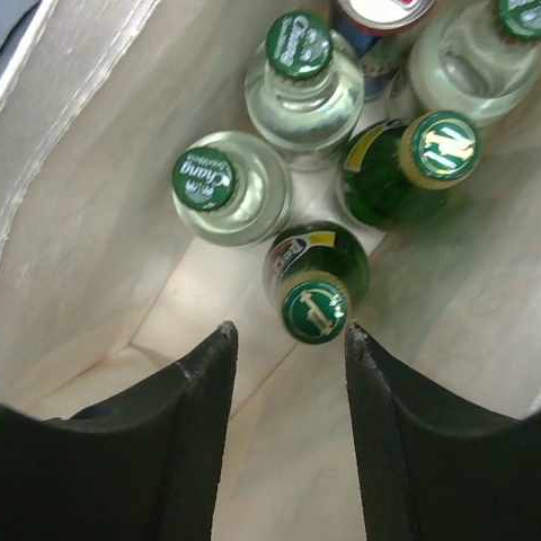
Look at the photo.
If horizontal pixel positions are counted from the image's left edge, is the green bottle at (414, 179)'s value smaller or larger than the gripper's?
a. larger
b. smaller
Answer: a.
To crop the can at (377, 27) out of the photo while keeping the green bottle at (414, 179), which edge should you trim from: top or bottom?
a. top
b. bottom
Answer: a.
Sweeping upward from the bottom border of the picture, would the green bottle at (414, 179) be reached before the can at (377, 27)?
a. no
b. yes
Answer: b.
